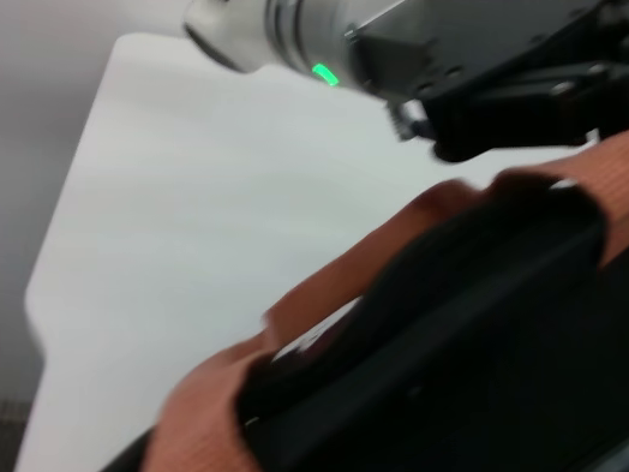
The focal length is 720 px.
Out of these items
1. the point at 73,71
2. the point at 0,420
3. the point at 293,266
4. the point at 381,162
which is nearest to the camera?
the point at 293,266

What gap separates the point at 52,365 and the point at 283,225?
210 millimetres

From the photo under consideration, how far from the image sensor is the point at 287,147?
2.188ft

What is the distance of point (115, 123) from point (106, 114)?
0.015 m

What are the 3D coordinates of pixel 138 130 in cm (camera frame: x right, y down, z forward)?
(-15.3, -9.2, 64.5)

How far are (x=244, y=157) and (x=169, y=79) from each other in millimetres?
137

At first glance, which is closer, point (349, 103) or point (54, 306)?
point (54, 306)

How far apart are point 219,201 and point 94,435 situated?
0.230 meters

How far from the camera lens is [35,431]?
41.3cm

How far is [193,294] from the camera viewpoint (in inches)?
20.05

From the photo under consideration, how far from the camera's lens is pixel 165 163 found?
2.020 ft

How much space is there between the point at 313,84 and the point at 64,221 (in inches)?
12.61

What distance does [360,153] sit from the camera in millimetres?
679

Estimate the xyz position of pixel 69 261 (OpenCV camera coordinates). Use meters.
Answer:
(-0.171, 0.018, 0.514)

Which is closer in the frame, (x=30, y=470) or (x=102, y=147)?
(x=30, y=470)

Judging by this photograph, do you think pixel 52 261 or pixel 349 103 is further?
pixel 349 103

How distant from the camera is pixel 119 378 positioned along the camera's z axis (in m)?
0.448

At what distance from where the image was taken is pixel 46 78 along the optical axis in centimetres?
79.7

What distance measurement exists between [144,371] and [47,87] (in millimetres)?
463

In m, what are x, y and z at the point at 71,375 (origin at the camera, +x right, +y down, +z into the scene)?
(-0.146, 0.084, 0.444)

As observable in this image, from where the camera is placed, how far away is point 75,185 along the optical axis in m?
0.575

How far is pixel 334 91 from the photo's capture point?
75.5cm

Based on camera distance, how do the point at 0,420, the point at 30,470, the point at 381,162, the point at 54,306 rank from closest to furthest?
the point at 30,470 → the point at 54,306 → the point at 381,162 → the point at 0,420
